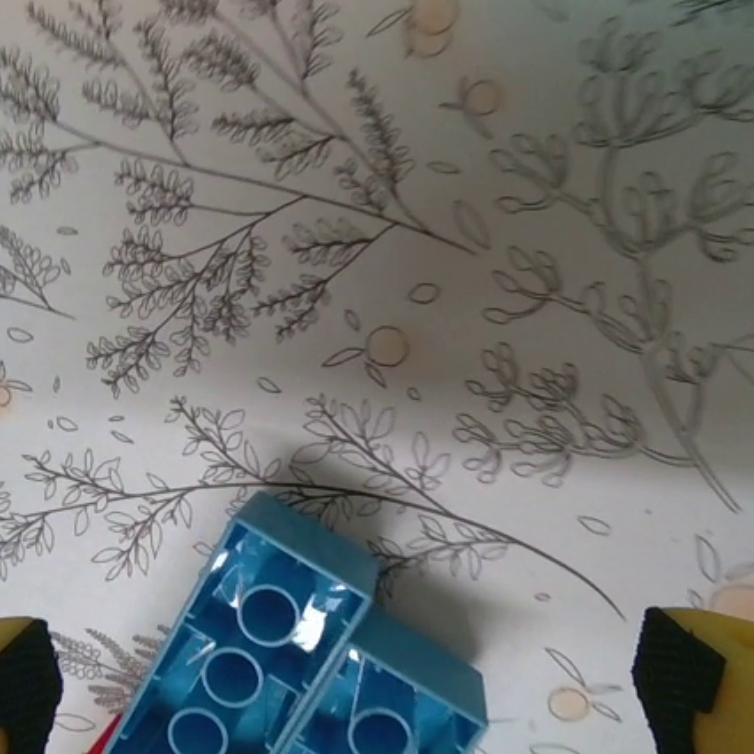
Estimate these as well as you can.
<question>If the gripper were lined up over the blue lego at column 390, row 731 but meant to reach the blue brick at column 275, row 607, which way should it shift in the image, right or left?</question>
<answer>Left</answer>
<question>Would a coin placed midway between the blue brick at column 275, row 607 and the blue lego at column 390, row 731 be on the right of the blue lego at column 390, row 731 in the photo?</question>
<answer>No</answer>
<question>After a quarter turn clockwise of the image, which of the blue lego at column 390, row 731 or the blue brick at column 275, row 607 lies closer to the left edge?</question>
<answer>The blue lego</answer>
